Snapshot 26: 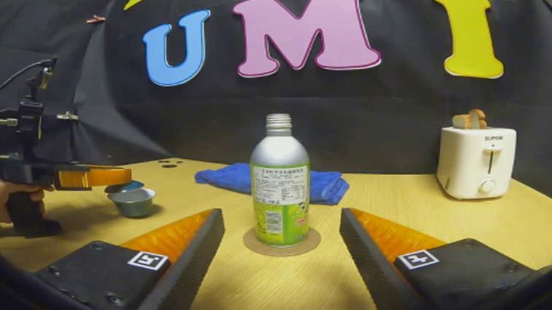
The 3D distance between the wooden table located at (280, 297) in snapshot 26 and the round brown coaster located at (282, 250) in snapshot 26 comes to 0.077 meters.
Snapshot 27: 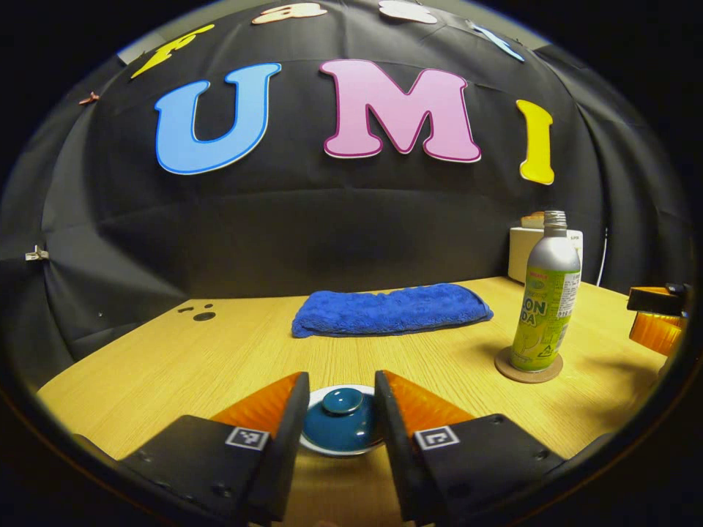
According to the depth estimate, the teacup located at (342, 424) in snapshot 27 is 0.097 meters from the camera.
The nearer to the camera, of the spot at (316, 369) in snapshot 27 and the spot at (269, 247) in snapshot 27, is the spot at (316, 369) in snapshot 27.
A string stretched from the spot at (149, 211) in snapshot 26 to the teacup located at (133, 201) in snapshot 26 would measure 0.044 meters.
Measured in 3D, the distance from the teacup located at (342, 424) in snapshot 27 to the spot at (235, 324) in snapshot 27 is 0.368 meters.
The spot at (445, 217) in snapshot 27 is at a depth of 0.494 meters.
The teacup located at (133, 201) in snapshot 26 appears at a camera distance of 0.295 meters.
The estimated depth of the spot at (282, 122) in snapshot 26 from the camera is 0.243 meters.
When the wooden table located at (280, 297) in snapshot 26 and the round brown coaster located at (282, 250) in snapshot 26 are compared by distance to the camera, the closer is the wooden table.
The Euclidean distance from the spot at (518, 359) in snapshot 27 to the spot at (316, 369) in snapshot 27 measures 0.230 meters.
